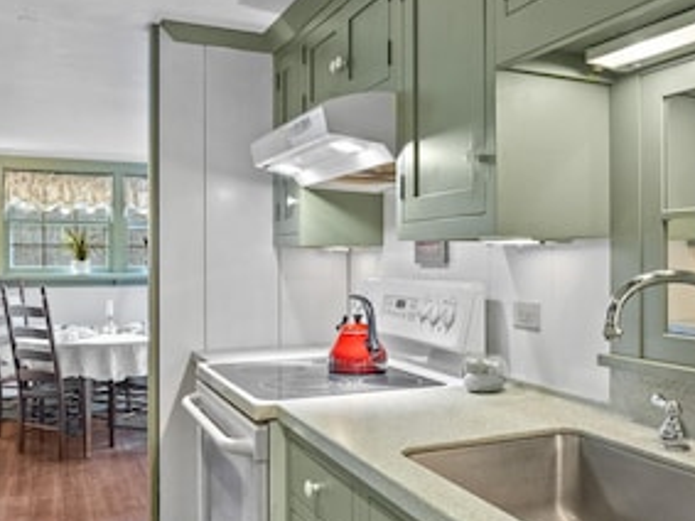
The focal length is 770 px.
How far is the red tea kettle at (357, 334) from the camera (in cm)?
243.0
